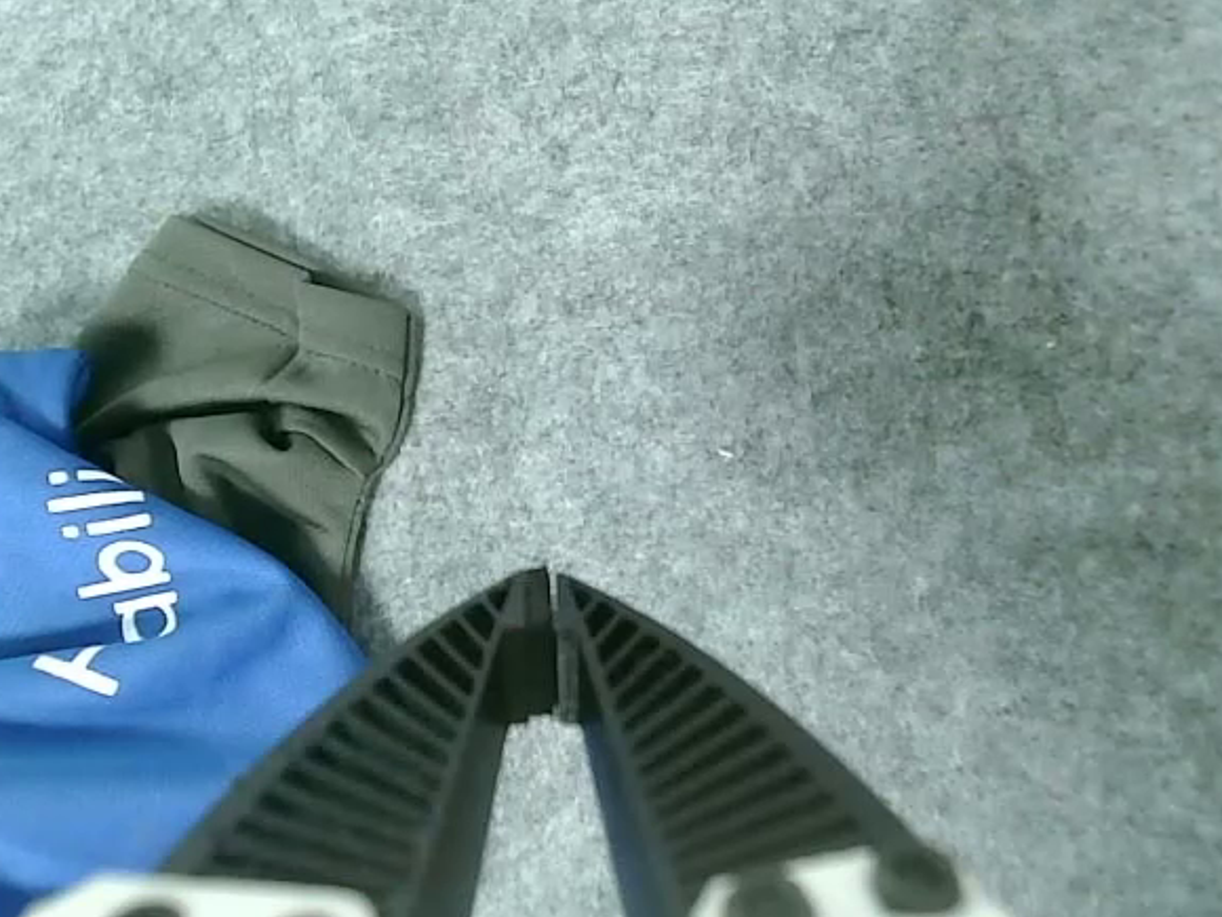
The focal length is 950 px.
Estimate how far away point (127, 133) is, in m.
0.256
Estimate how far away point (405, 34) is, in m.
0.240
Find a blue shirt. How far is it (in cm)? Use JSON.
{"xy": [83, 730], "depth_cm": 20.1}
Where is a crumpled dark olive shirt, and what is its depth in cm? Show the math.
Location: (251, 380)
Endpoints: (115, 292), (384, 469)
Size in the image = sqrt((384 - 115)^2 + (469 - 292)^2) = 322 px
Real size: about 8.3 cm
Distance from the camera = focal length * real size / size in the image = 950 * 8.3 / 322 = 24.5 cm
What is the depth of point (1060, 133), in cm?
21.1
